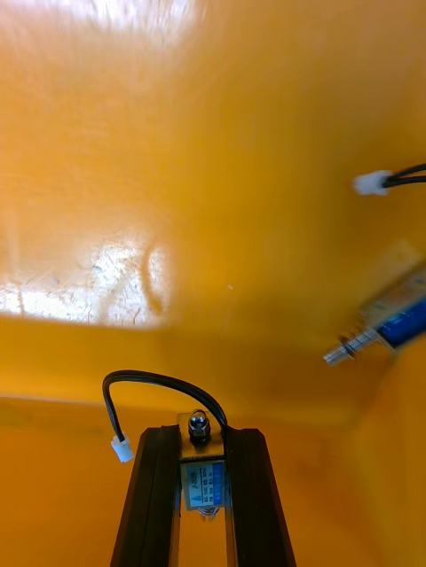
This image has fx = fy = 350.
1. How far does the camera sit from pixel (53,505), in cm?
13.1 cm.
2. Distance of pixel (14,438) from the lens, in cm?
14.7 cm.
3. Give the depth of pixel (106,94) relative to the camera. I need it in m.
0.091 m.
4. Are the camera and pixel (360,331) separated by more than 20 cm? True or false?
False.
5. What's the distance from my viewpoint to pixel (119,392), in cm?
15.9 cm.
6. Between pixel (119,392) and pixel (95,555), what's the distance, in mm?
58 mm.
